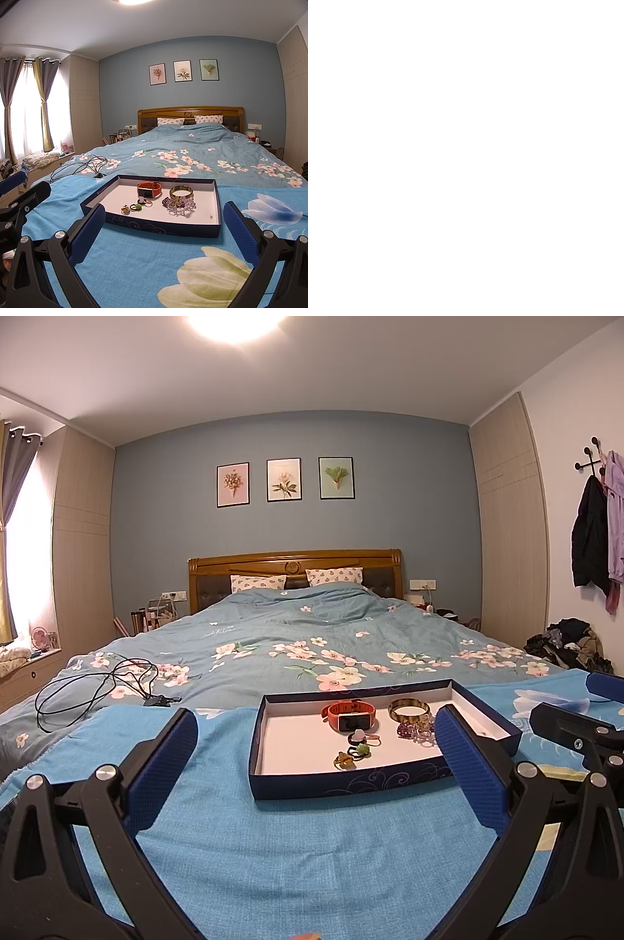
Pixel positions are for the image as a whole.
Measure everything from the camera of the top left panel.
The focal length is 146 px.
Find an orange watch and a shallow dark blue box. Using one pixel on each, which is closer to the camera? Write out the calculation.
Orange watch: pixel (148, 189), depth ≈ 36.2 cm
Shallow dark blue box: pixel (158, 226), depth ≈ 24.1 cm
Comparison: 24.1 < 36.2
Closer to the camera: shallow dark blue box
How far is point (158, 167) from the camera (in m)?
0.70
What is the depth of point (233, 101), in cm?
201.3
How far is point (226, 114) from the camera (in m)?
2.03
